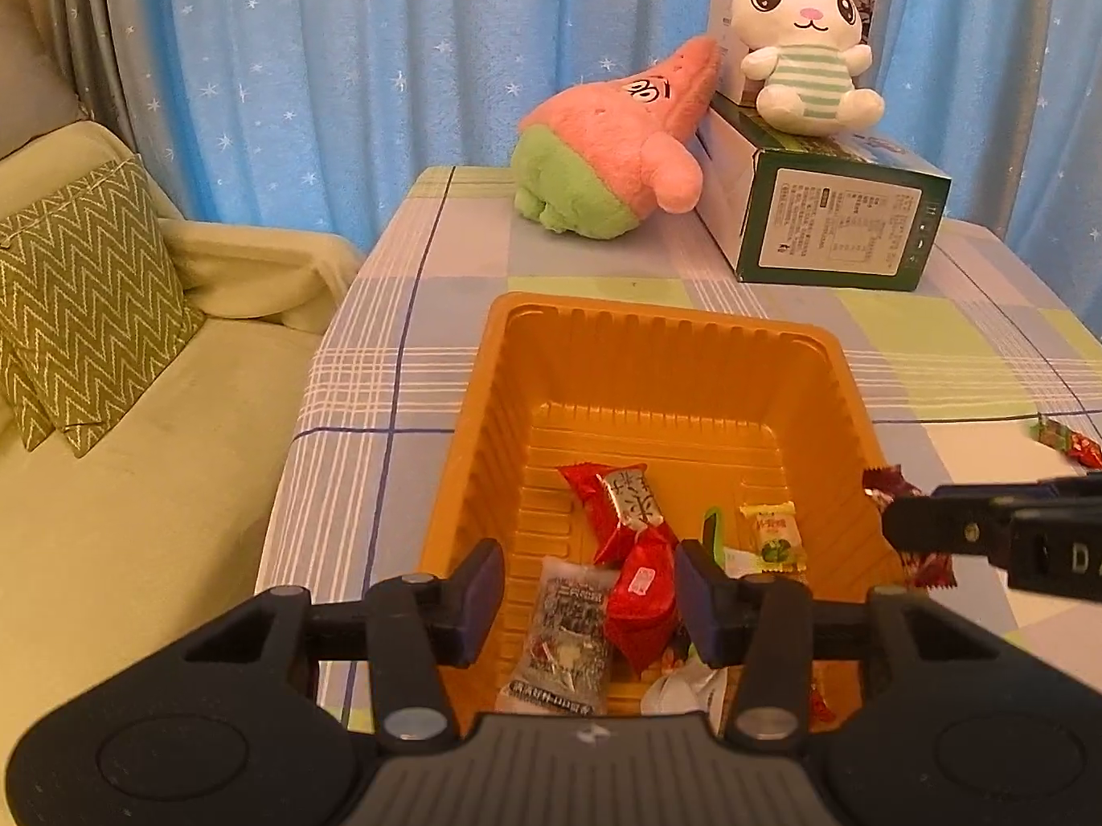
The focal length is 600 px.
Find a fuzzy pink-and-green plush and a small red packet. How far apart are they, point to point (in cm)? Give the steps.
Fuzzy pink-and-green plush: pixel (600, 153), depth: about 49.5 cm
Small red packet: pixel (618, 501), depth: about 29.5 cm
Gap in the image plane: about 26.8 cm
Depth gap = 49.5 - 29.5 = 20.0 cm
Total distance = sqrt(gap in the image plane^2 + depth gap^2) = sqrt(26.8^2 + 20.0^2) = 33.4 cm
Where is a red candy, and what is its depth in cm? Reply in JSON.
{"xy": [641, 621], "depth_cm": 24.4}
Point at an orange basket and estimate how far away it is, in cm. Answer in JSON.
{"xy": [726, 403], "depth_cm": 38.4}
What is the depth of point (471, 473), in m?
0.260
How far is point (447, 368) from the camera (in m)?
0.406
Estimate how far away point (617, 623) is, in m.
0.245
